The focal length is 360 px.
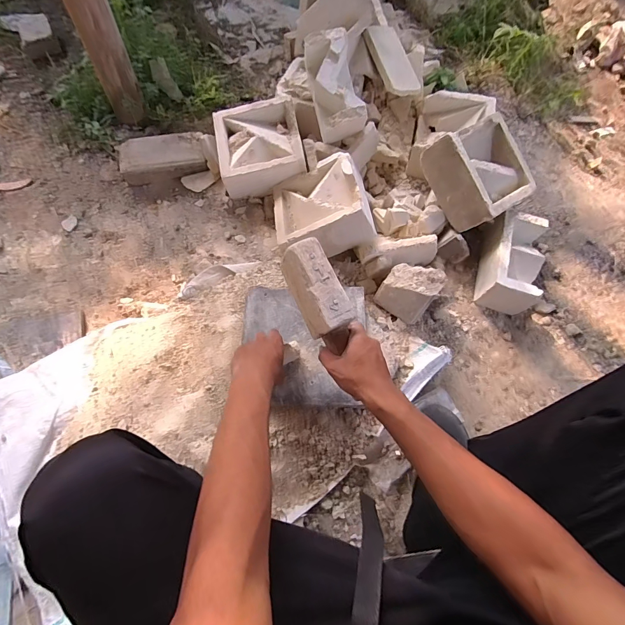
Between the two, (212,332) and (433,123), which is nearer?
(212,332)

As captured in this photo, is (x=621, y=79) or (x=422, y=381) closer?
(x=422, y=381)

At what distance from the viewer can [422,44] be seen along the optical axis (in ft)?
3.768

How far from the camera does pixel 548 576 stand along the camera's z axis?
31.4cm

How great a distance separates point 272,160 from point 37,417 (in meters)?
0.721

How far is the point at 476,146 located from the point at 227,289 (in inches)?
25.44

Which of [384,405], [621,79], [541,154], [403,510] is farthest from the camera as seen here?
[621,79]

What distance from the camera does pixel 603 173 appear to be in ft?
3.826

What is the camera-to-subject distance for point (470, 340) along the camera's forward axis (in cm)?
79.3

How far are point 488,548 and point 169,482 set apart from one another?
31.4 centimetres

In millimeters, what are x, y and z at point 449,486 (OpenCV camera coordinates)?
(147, 188, 386)

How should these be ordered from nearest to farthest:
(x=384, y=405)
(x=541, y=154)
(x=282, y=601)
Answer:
1. (x=282, y=601)
2. (x=384, y=405)
3. (x=541, y=154)

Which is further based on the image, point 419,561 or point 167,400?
point 167,400

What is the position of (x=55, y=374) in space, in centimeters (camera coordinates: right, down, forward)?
(-51.7, 12.5, 71.5)

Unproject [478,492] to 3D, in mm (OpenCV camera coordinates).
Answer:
(170, 186, 369)

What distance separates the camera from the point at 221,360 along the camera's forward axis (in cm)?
68.3

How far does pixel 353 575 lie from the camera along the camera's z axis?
351mm

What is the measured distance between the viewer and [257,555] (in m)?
0.289

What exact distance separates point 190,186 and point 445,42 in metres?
0.918

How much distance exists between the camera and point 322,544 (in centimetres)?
36.9

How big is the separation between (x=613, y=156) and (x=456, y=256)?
3.106ft

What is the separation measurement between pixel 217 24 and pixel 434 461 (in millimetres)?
1472

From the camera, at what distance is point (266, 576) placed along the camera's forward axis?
0.290 metres
